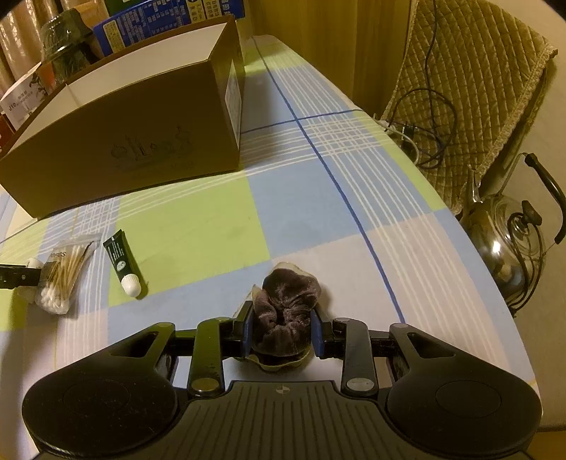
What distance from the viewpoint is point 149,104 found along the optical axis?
0.17 m

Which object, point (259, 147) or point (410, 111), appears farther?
point (410, 111)

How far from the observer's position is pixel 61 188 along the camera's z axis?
22.9 centimetres

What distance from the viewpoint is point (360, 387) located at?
0.06 m

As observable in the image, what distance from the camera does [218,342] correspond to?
78 mm

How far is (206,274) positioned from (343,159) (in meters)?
0.17

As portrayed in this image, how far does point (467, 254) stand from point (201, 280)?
215mm

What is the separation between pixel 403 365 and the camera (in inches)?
2.62

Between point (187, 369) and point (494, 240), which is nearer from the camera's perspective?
point (187, 369)

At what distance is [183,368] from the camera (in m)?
0.14

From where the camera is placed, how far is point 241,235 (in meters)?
0.21

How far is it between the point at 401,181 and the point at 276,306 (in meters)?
0.18

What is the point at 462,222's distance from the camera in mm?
457

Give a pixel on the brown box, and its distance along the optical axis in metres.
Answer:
(152,149), 0.213 metres

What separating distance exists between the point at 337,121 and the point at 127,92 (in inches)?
9.02

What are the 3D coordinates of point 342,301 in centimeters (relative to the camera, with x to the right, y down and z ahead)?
(4.1, 3.8, 17.3)

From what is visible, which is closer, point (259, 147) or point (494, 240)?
point (259, 147)

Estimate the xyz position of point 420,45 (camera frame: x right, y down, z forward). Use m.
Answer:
(0.381, -0.549, 0.496)
